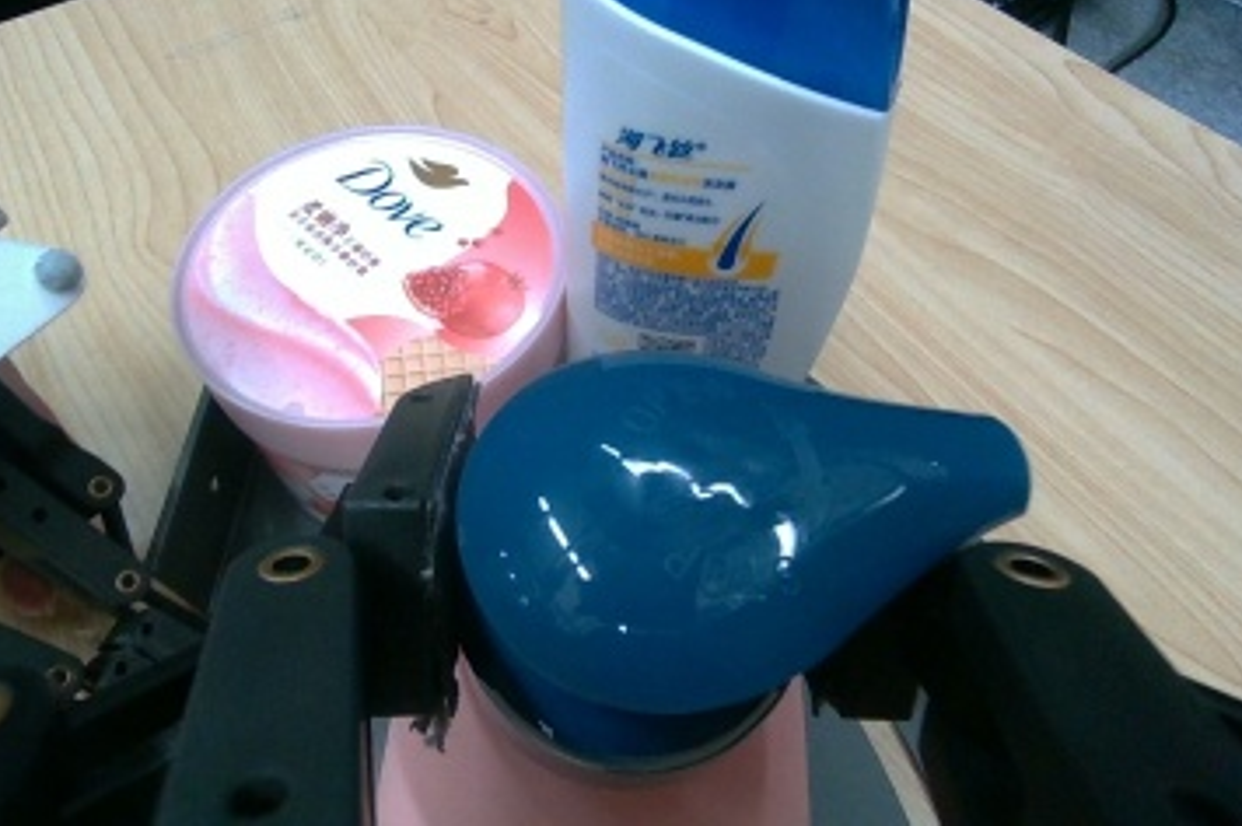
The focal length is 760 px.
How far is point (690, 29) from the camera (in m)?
0.107
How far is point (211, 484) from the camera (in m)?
0.209
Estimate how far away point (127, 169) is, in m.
0.314
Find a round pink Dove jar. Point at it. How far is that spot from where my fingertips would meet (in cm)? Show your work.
Where the fingertips would meet: at (597, 449), depth ≈ 11.2 cm
Round pink Dove jar: at (372, 278), depth ≈ 18.0 cm
Forward = object depth - fingertip depth = 18.0 - 11.2 = 6.8 cm
Right of the fingertips ≈ -4.8 cm
Down from the fingertips ≈ -3.7 cm
Distance = sqrt(forward^2 + right^2 + down^2) = sqrt(6.8^2 + (-4.8)^2 + (-3.7)^2) = 9.1 cm
